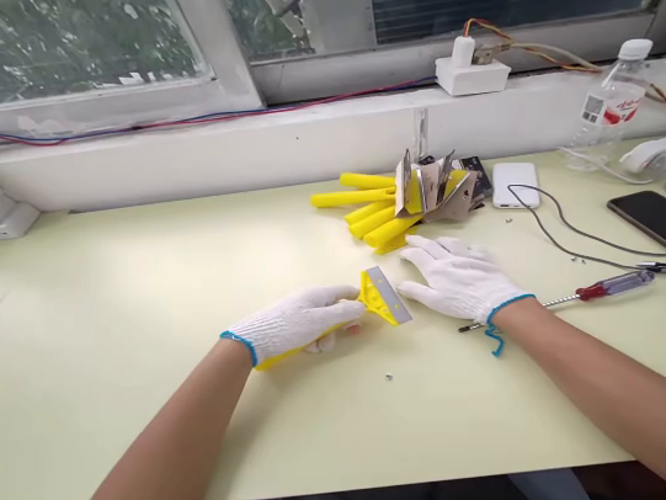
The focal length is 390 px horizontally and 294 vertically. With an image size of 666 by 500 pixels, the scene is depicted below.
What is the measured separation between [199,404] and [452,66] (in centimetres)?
67.4

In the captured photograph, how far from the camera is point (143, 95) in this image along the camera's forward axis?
2.211ft

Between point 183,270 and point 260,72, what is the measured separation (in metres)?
0.45

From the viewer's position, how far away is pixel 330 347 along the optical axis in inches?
17.04

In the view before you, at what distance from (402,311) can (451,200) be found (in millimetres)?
253

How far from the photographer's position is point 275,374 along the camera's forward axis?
1.392ft

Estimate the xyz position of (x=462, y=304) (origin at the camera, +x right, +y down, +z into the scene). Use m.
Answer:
(0.142, 0.078, 0.412)

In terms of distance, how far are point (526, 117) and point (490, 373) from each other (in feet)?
1.80

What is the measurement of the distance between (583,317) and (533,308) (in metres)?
0.09

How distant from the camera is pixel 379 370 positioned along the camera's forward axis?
0.41m

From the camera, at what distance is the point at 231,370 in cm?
35.4

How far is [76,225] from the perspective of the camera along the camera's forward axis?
0.76 m

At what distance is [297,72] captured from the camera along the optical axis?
2.189ft

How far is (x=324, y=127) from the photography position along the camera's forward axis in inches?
24.94

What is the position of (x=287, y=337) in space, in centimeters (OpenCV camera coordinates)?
(-4.2, 11.1, 37.1)

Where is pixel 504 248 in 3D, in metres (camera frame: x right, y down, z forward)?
(0.234, -0.003, 0.515)

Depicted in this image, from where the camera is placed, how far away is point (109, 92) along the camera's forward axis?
26.18 inches
